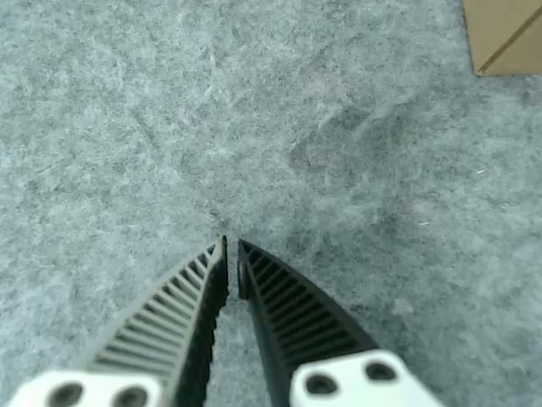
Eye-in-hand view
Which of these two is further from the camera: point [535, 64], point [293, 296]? Point [535, 64].
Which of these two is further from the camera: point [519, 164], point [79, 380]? Point [519, 164].
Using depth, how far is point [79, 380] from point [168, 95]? Approx. 14cm.
